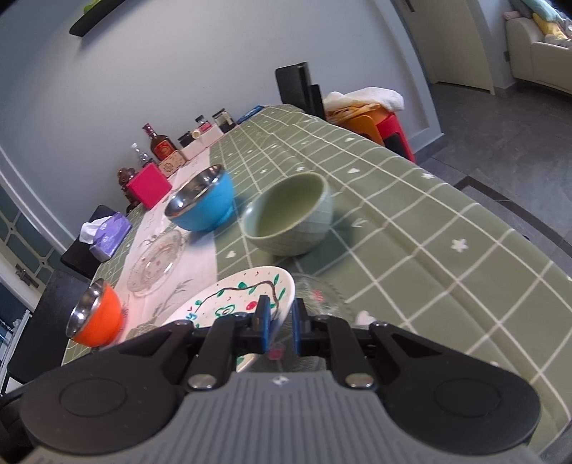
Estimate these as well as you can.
Judging from the image, how far is the green ceramic bowl at pixel 279,211 from the blue steel-lined bowl at pixel 201,205? No need to be exact.
~0.14 m
What's the blue steel-lined bowl at pixel 201,205's width? No need to be exact.
~0.11 m
What is the distance between the pink box at pixel 149,186 and the orange steel-lined bowl at pixel 96,319, measured point to point? No need to be exact.
~0.61 m
